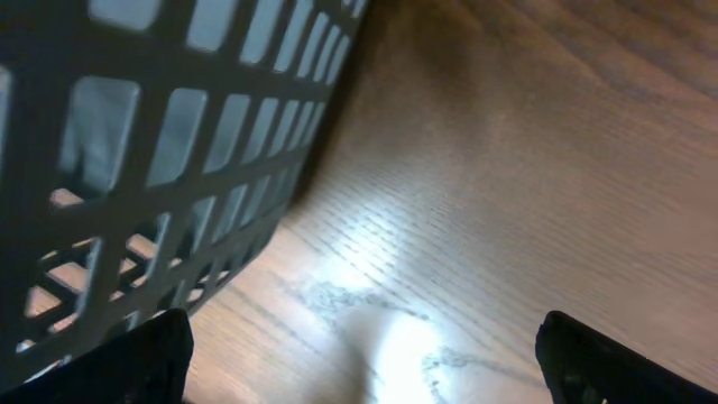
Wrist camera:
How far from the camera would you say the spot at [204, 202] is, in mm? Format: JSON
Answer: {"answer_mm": 121}
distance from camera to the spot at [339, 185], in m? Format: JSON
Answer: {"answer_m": 0.259}
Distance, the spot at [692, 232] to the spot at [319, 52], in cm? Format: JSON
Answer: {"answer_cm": 23.1}
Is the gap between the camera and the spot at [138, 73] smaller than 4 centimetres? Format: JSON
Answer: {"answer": false}
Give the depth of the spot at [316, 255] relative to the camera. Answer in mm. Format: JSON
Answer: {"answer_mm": 274}
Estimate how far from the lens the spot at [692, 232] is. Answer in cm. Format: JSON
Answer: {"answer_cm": 20.8}
